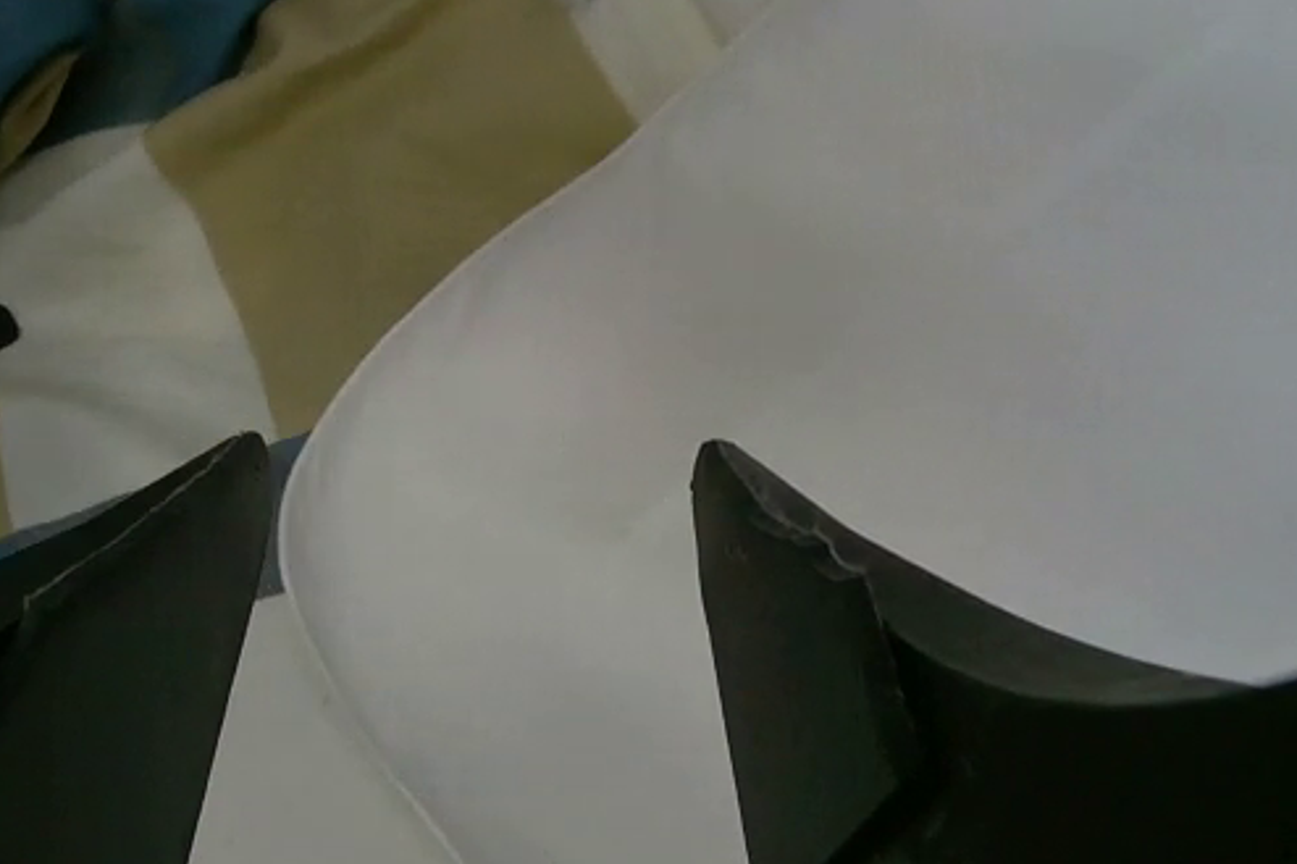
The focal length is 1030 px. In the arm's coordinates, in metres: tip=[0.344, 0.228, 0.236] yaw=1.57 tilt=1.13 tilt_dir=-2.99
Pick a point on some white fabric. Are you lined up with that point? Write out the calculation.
White fabric: at (991, 242)
Where the gripper would land, going straight down: (686, 528)
Offset right in the image: about 0.098 m
Offset up in the image: about 0.087 m
Image right, in the arm's axes = (cos(yaw), sin(yaw)) = (cos(1.57), sin(1.57)) = (0.001, 1.000)
Image up, in the arm's axes = (-sin(yaw), cos(yaw)) = (-1.000, 0.001)
Move = offset right * image right + offset up * image up = 0.098 * (0.001, 1.000) + 0.087 * (-1.000, 0.001) = (-0.087, 0.098) m
Target = tip + move = (0.344, 0.228) + (-0.087, 0.098) = (0.257, 0.326) m
Length of the move = sqrt((-0.087)^2 + 0.098^2) = 0.131 m
Lined up (within 0.02 m)? 0.131 >= 0.02, so no
